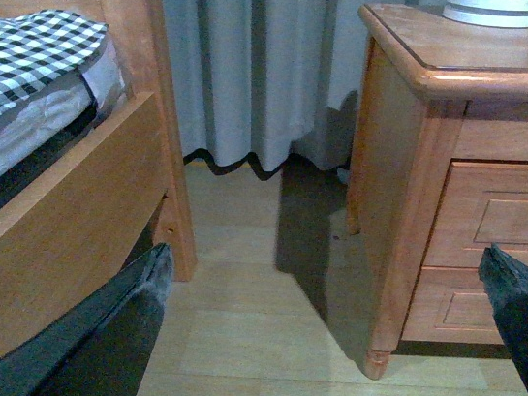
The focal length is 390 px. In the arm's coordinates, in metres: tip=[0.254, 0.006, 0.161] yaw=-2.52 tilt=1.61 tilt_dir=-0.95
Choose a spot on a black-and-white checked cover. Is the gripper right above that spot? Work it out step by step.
Black-and-white checked cover: at (29, 48)
Where the gripper would land: below the image
Offset right in the image: about -0.263 m
Offset up in the image: about 0.313 m
Image right, in the arm's axes = (cos(yaw), sin(yaw)) = (cos(-2.52), sin(-2.52)) = (-0.813, -0.582)
Image up, in the arm's axes = (-sin(yaw), cos(yaw)) = (0.582, -0.813)
Move = offset right * image right + offset up * image up = -0.263 * (-0.813, -0.582) + 0.313 * (0.582, -0.813) = (0.396, -0.101) m
Goal = tip + move = (0.254, 0.006) + (0.396, -0.101) = (0.650, -0.095) m
Length of the move = sqrt(0.396^2 + (-0.101)^2) = 0.409 m
Lined up (within 0.02 m)? 0.409 >= 0.02, so no
